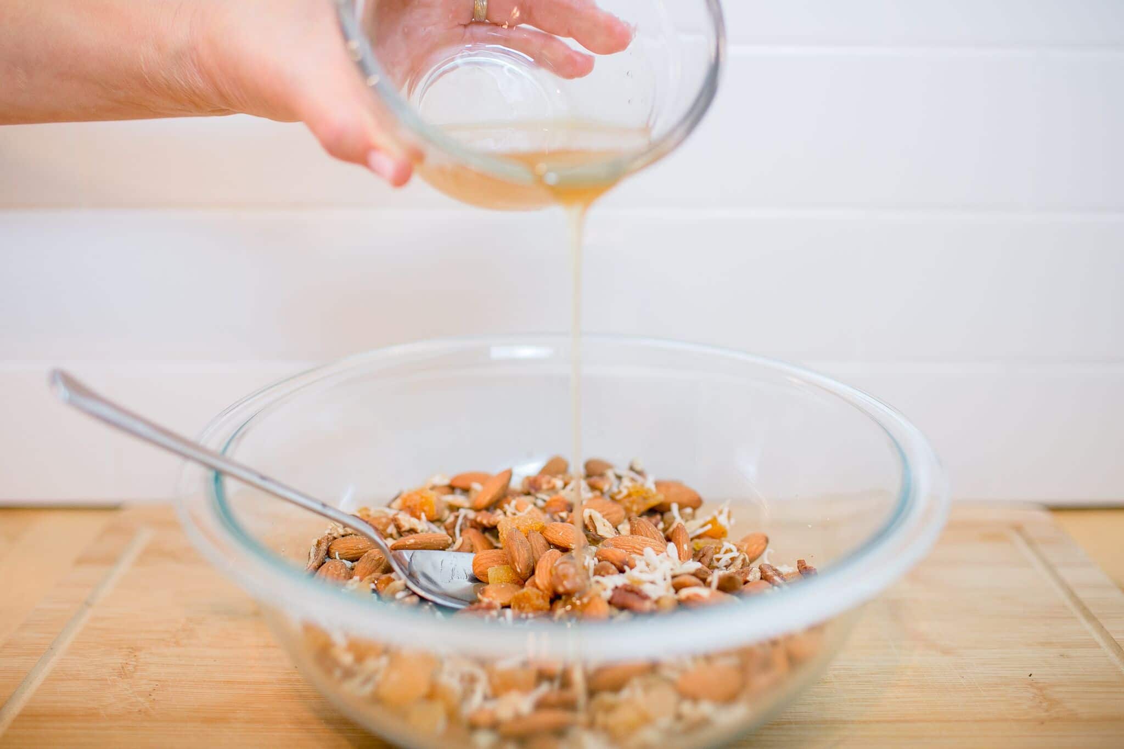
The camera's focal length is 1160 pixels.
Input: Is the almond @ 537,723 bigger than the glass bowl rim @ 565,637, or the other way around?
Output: The glass bowl rim.
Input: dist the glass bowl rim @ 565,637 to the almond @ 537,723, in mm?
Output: 34 mm.
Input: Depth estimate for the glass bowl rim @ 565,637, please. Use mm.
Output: 322 mm.
